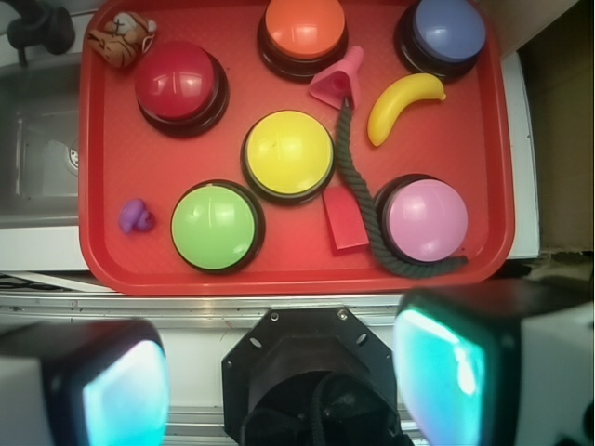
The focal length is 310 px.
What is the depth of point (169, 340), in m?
0.279
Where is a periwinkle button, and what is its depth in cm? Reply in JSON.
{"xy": [450, 30], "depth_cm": 26.1}
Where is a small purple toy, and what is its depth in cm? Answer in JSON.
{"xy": [137, 216], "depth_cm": 26.5}
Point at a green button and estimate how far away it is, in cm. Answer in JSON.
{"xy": [218, 226], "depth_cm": 25.6}
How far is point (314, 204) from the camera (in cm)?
28.9
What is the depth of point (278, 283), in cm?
27.8
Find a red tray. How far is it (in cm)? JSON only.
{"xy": [103, 186], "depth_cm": 28.8}
